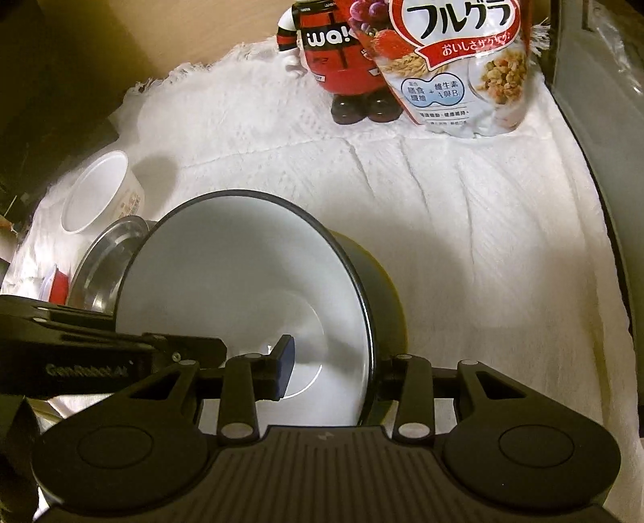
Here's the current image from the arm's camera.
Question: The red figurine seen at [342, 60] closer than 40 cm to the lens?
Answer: yes

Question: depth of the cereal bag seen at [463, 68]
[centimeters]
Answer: 20.1 cm

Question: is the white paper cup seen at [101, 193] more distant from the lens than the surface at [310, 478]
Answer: yes

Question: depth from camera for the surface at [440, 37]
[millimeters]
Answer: 185 mm

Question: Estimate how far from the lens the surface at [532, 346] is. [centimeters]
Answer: 16.8 cm

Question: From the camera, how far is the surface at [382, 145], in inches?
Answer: 11.5 in

